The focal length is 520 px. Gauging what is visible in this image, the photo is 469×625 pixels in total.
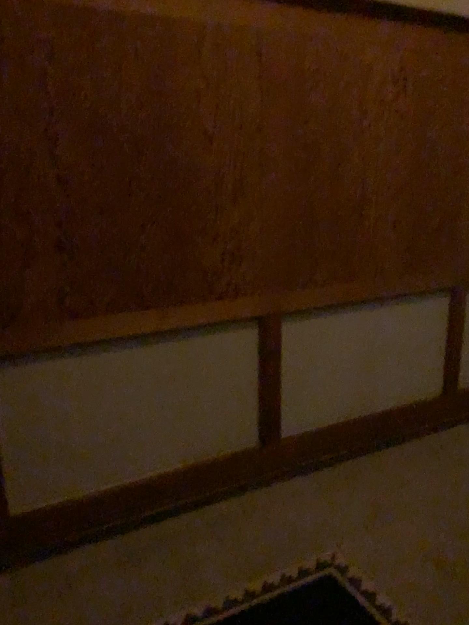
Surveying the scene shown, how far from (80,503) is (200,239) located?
1220 millimetres

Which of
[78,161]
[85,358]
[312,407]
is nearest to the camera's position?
[78,161]

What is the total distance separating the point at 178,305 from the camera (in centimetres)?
221

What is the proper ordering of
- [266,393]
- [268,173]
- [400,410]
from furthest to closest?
[400,410]
[266,393]
[268,173]

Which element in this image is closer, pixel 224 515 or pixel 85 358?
pixel 85 358

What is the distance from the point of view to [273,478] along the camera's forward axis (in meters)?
2.61

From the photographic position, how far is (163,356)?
2.26 m

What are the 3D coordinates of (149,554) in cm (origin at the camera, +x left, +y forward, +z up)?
(34, 210, -100)

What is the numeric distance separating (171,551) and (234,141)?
1.70 m

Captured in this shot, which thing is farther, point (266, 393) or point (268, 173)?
point (266, 393)

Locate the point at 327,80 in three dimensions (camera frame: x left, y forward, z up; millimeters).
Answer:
(-416, 2309, 998)

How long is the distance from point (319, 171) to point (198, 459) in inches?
57.2

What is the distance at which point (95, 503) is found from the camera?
223cm

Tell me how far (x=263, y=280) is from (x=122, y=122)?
2.99 ft

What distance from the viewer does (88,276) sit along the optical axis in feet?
6.59

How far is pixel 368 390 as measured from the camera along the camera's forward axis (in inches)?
114

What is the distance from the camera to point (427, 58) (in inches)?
100

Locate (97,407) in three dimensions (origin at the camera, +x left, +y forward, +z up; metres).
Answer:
(0.57, 2.17, -0.43)

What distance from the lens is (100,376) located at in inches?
84.4

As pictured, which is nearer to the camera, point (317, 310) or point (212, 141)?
point (212, 141)

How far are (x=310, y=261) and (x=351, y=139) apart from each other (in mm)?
600

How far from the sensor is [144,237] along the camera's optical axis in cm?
208

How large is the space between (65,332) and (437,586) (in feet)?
5.53
